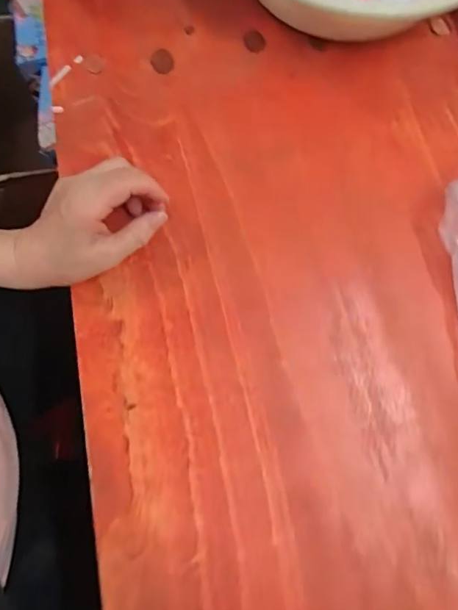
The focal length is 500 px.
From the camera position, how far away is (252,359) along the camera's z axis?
0.427m

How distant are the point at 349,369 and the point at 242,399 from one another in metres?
0.090

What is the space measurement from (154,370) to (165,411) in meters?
0.032

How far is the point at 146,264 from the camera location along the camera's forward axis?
1.436 feet

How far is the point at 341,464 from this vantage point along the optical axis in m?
0.419

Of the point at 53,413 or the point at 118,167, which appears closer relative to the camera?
the point at 118,167

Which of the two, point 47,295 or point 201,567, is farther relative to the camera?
point 47,295

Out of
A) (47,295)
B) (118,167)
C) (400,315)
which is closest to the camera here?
(118,167)

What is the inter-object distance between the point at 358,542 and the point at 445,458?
9.1 centimetres

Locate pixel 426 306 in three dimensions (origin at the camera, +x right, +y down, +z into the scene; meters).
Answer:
(0.166, -0.004, 0.441)

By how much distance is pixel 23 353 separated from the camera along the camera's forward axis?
0.648 m

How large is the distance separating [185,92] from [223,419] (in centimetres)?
30.1

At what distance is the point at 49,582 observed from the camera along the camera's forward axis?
0.496 m

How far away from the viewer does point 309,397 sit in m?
0.423

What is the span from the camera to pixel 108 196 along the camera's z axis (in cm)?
37.9

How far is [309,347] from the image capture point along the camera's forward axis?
1.414ft

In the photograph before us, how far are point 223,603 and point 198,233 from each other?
270mm

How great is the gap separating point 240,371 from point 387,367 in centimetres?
12.0

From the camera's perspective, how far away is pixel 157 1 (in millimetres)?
479

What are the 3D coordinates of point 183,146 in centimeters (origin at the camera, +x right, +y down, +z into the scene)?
(-4.4, -15.3, 45.3)

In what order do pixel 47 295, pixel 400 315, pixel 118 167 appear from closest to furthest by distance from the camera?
pixel 118 167 < pixel 400 315 < pixel 47 295

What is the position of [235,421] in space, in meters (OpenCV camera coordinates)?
(0.004, 0.083, 0.418)

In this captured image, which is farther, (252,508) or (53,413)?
(53,413)
